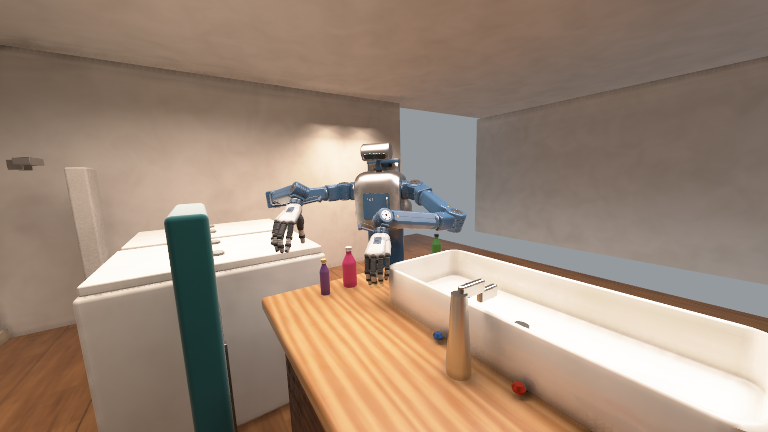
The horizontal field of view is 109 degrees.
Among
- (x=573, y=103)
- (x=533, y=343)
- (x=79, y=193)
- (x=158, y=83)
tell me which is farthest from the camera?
(x=573, y=103)

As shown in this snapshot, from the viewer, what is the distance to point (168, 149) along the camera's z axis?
10.496 feet

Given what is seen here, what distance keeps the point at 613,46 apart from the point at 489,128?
11.409ft

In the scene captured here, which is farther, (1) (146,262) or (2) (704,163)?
(2) (704,163)

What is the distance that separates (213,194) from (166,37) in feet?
5.540

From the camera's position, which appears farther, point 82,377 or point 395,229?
point 82,377

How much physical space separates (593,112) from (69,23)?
6.488 metres

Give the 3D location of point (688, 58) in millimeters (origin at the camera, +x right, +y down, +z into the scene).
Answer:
(3542, -1832, 3233)

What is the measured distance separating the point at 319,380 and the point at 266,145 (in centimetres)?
361.6

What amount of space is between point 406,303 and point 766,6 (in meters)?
3.746

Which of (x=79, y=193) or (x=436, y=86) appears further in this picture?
(x=436, y=86)

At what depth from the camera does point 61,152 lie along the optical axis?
9.001 feet

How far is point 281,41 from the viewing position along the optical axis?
2558mm

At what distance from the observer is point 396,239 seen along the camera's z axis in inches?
83.62

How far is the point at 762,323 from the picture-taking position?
8.448ft

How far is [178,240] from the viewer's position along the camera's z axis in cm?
87.9

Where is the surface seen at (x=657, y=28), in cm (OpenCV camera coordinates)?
(247.4, -169.6, 251.3)

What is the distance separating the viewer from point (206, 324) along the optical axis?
0.947 m

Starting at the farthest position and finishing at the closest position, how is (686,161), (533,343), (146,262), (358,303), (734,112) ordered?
(686,161)
(734,112)
(146,262)
(358,303)
(533,343)

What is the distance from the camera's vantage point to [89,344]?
1244mm

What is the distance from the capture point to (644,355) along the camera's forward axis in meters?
0.784

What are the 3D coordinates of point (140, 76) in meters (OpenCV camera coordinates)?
(-2.631, -1.507, 3.003)

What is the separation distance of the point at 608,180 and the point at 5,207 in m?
7.529
